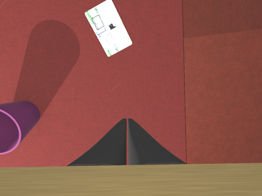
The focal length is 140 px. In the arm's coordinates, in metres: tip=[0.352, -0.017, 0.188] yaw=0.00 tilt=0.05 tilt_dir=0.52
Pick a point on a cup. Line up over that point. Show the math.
Cup: pixel (23, 120)
Going straight down, the gripper lands at: (123, 86)
Error right in the image: about -0.166 m
Error up in the image: about -0.042 m
Image right, in the arm's axes = (cos(yaw), sin(yaw)) = (cos(0.00), sin(0.00)) = (1.000, 0.000)
Image up, in the arm's axes = (-sin(yaw), cos(yaw)) = (0.000, 1.000)
Move = error right * image right + error up * image up = -0.166 * (1.000, 0.000) + (-0.042) * (0.000, 1.000) = (-0.166, -0.042) m
Target = tip + move = (0.352, -0.017) + (-0.166, -0.042) = (0.186, -0.059) m
Distance to move = sqrt((-0.166)^2 + (-0.042)^2) = 0.171 m
Lined up before moving (within 0.02 m)? 0.171 >= 0.02, so no
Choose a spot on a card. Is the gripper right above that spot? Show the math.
Card: pixel (108, 27)
Going straight down, the gripper lands at: (123, 86)
Error right in the image: about -0.027 m
Error up in the image: about 0.112 m
Image right, in the arm's axes = (cos(yaw), sin(yaw)) = (cos(0.00), sin(0.00)) = (1.000, 0.000)
Image up, in the arm's axes = (-sin(yaw), cos(yaw)) = (0.000, 1.000)
Move = error right * image right + error up * image up = -0.027 * (1.000, 0.000) + 0.112 * (0.000, 1.000) = (-0.027, 0.112) m
Target = tip + move = (0.352, -0.017) + (-0.027, 0.112) = (0.325, 0.095) m
Distance to move = sqrt((-0.027)^2 + 0.112^2) = 0.115 m
Lined up (within 0.02 m)? 0.115 >= 0.02, so no
